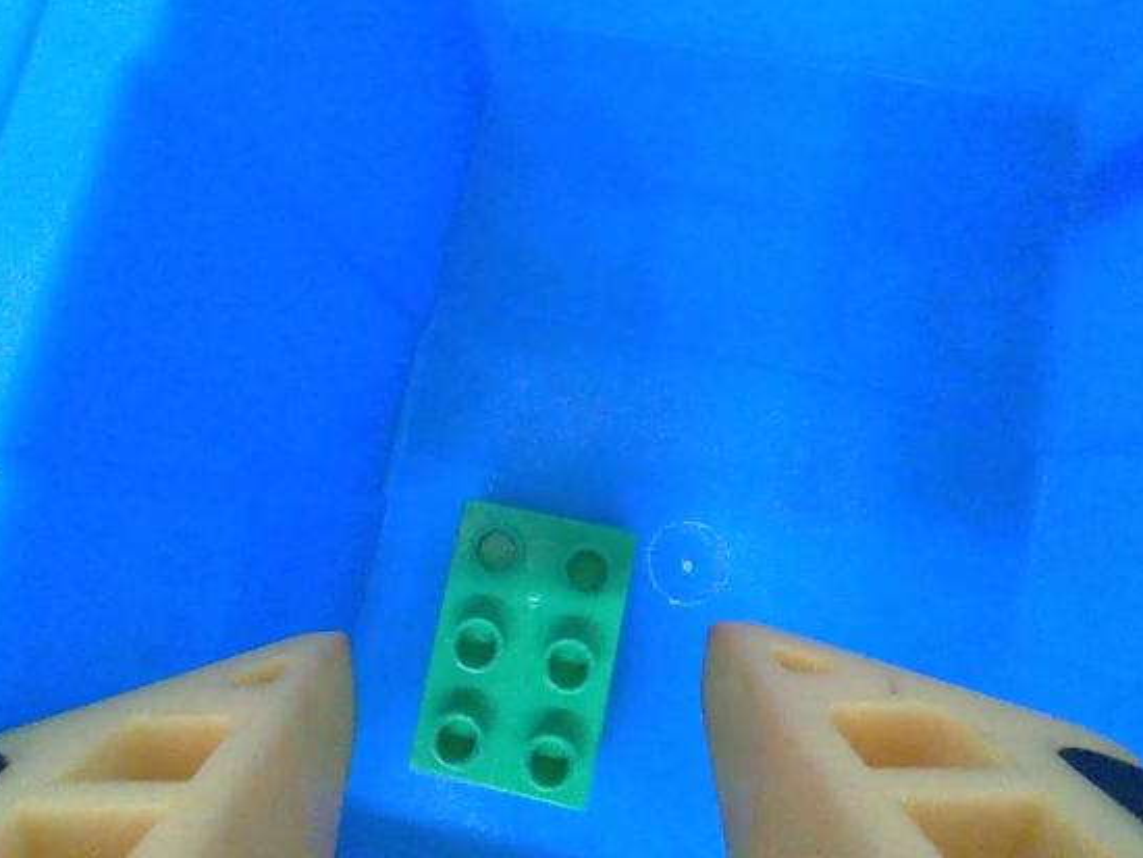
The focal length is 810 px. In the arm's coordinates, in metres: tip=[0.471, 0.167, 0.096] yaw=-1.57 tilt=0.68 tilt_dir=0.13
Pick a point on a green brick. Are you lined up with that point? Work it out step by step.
Green brick: at (539, 582)
Going straight down, the gripper lands at: (563, 622)
Gap right in the image ≈ -0.005 m
Gap up in the image ≈ 0.007 m
Image right, in the arm's axes = (cos(yaw), sin(yaw)) = (cos(-1.57), sin(-1.57)) = (0.001, -1.000)
Image up, in the arm's axes = (-sin(yaw), cos(yaw)) = (1.000, 0.001)
Move = gap right · image right + gap up · image up = -0.005 · (0.001, -1.000) + 0.007 · (1.000, 0.001) = (0.007, 0.005) m
Target = tip + move = (0.471, 0.167) + (0.007, 0.005) = (0.478, 0.172) m
Distance to move = √(0.007² + 0.005²) = 0.009 m
Lined up (within 0.02 m)? 0.009 < 0.02, so yes
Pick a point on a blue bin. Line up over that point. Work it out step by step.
Blue bin: at (713, 212)
Going straight down, the gripper lands at: (563, 622)
Gap right in the image ≈ 0.034 m
Gap up in the image ≈ 0.083 m
Image right, in the arm's axes = (cos(yaw), sin(yaw)) = (cos(-1.57), sin(-1.57)) = (0.001, -1.000)
Image up, in the arm's axes = (-sin(yaw), cos(yaw)) = (1.000, 0.001)
Move = gap right · image right + gap up · image up = 0.034 · (0.001, -1.000) + 0.083 · (1.000, 0.001) = (0.083, -0.034) m
Target = tip + move = (0.471, 0.167) + (0.083, -0.034) = (0.554, 0.133) m
Distance to move = √(0.083² + (-0.034)²) = 0.090 m
Lined up before moving (within 0.02 m)? 0.090 ≥ 0.02, so no
